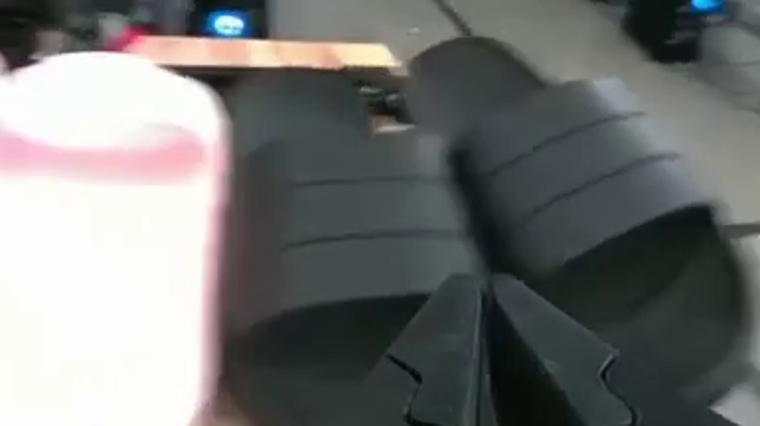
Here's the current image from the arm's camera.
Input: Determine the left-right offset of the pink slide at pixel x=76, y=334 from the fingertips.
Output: left by 0.126 meters
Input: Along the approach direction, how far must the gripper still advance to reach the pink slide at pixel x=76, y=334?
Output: 0.080 meters
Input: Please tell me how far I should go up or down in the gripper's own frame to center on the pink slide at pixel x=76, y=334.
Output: down by 0.060 meters
